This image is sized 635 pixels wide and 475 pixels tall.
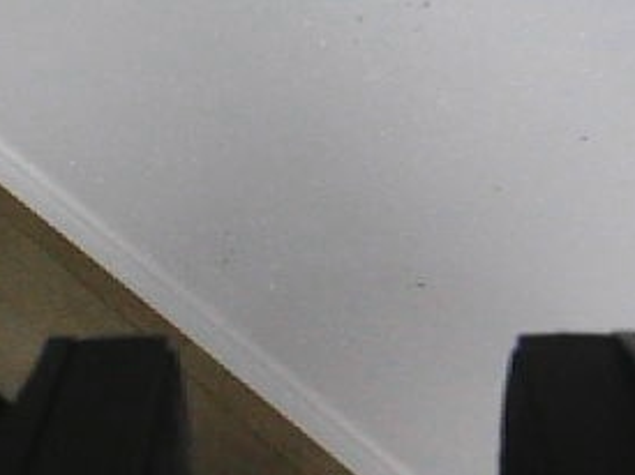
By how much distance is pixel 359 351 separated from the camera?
12.95 inches

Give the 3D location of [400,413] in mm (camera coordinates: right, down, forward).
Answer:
(23, 49, 326)

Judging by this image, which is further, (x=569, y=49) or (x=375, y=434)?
(x=569, y=49)

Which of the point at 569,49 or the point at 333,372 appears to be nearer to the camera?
the point at 333,372

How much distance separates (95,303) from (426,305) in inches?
33.55

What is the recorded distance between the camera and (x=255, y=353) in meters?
0.328

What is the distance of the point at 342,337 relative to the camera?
1.081ft

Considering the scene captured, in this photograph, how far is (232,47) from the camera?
346mm

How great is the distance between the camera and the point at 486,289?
1.096 ft

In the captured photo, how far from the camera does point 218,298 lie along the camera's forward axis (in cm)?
33.0

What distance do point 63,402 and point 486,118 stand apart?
0.261m

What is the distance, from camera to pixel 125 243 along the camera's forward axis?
0.332m

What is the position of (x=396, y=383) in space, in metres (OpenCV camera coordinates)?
(0.022, 0.041, 0.328)

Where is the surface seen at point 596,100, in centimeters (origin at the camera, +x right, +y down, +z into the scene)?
(8.6, -4.2, 34.8)

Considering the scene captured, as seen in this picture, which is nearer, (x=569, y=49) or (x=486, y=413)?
(x=486, y=413)

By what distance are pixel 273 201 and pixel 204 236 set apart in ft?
0.075

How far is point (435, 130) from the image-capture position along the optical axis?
0.343m

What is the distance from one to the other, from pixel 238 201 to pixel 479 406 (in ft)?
0.296

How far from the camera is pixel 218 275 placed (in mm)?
332

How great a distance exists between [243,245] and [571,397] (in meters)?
0.235

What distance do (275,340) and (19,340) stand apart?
0.857 meters
